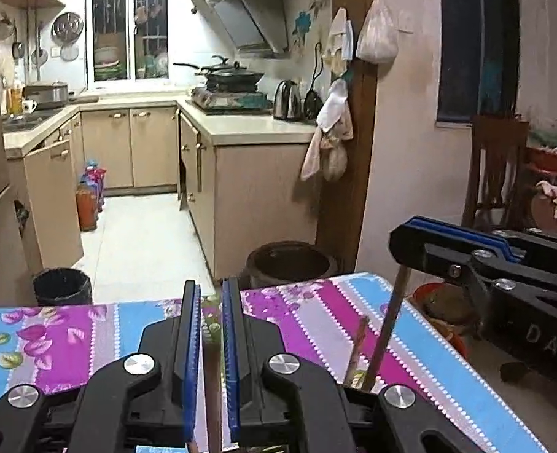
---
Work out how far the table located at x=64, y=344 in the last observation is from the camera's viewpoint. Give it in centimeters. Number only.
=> 46
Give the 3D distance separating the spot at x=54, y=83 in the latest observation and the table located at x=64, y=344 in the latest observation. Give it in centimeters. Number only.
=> 256
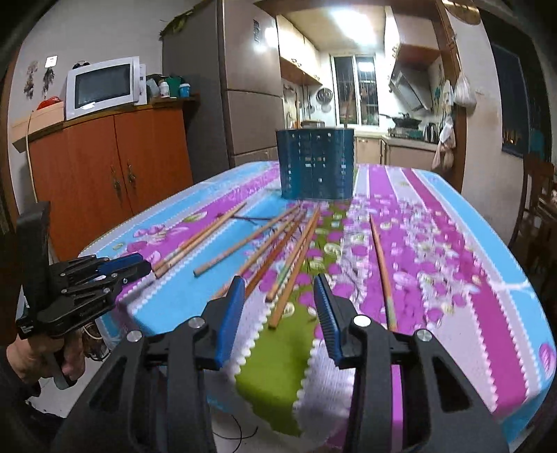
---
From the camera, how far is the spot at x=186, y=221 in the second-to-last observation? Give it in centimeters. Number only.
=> 257
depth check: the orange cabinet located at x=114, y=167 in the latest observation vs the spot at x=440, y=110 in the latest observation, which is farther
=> spot at x=440, y=110 in the latest observation
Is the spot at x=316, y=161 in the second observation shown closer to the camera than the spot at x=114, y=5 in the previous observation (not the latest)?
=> Yes.
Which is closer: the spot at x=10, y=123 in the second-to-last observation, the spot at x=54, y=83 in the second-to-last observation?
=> spot at x=10, y=123 in the second-to-last observation
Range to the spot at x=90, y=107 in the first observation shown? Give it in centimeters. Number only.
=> 252
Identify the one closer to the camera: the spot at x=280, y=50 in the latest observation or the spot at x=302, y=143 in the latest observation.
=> spot at x=302, y=143 in the latest observation
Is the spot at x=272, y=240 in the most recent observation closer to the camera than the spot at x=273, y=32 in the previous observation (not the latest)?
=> Yes.
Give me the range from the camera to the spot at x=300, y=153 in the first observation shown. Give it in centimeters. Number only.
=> 166
